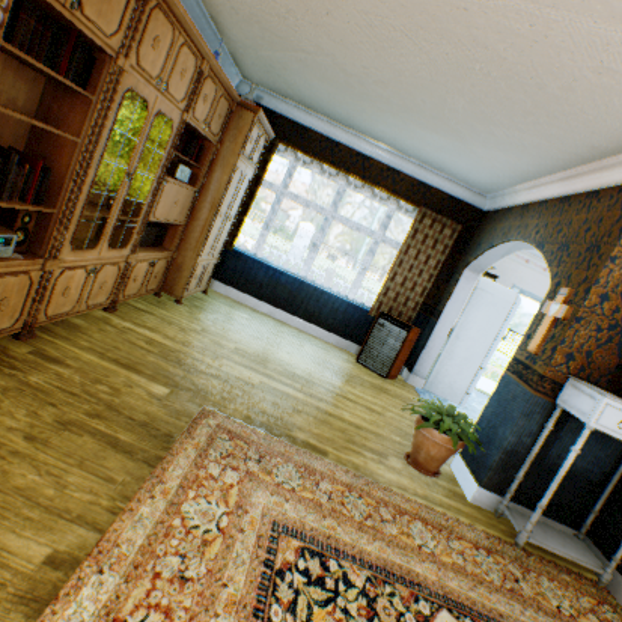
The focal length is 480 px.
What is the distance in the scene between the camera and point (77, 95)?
10.3ft

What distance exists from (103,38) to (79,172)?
0.82 metres

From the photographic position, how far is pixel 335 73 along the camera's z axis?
540 cm

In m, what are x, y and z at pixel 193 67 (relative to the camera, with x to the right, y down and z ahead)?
(-1.02, -2.11, 4.29)

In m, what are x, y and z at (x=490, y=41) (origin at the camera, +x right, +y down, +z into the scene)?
(1.23, -1.84, 3.38)

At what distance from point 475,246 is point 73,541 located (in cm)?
680

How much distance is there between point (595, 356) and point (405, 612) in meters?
2.70

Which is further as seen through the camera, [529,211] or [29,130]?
[529,211]

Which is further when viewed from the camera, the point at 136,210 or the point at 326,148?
the point at 326,148

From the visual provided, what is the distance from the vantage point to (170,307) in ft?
19.3

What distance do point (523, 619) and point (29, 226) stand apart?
3.86 meters

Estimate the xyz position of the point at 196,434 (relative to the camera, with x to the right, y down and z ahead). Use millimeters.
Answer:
(-754, 820, 3146)

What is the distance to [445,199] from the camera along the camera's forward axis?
776cm

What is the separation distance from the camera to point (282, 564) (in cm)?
229

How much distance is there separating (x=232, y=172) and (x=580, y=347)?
4.26 metres

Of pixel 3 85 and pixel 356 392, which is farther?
pixel 356 392

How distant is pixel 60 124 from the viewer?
3.18 meters

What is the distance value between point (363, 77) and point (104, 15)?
9.76ft

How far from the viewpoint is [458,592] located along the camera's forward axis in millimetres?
2696

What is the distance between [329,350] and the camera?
757 centimetres

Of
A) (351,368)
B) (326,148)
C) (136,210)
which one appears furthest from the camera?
(326,148)

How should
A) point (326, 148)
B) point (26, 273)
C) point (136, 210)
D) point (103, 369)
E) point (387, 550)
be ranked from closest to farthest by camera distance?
1. point (387, 550)
2. point (26, 273)
3. point (103, 369)
4. point (136, 210)
5. point (326, 148)

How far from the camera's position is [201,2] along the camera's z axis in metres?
5.15
